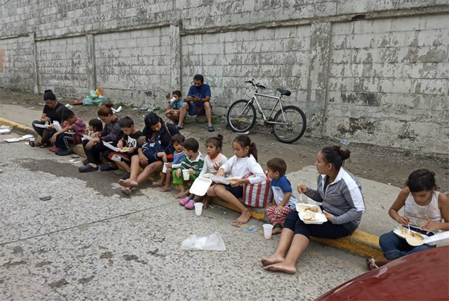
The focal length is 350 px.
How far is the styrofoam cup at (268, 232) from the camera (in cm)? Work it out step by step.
Edges: (267, 223), (267, 239)
Real size ≈ 15.5 cm
Size in pixels = 239 − 223 = 16 px
Depth = focal length × real size ÷ size in pixels = 350 × 15.5 ÷ 16 = 339.1 cm
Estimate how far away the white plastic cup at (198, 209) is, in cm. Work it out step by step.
Edges: (198, 202), (198, 216)
Real size ≈ 16.0 cm
Size in pixels = 216 − 202 = 14 px
Depth = focal length × real size ÷ size in pixels = 350 × 16.0 ÷ 14 = 400.0 cm
